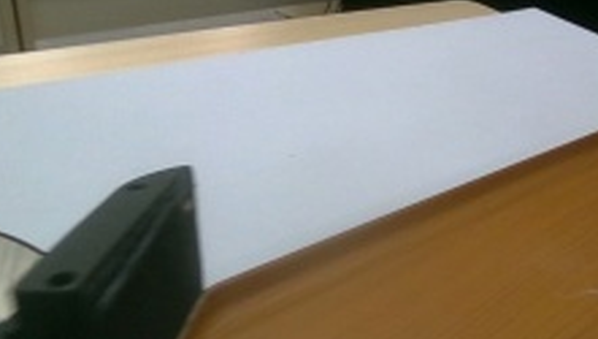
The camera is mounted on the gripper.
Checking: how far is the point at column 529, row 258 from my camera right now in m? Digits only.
0.28
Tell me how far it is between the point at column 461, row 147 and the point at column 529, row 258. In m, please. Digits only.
0.11
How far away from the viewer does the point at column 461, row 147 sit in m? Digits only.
0.38
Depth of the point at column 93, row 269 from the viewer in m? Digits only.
0.07
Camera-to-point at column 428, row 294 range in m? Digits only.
0.26
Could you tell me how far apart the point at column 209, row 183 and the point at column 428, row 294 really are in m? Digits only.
0.13
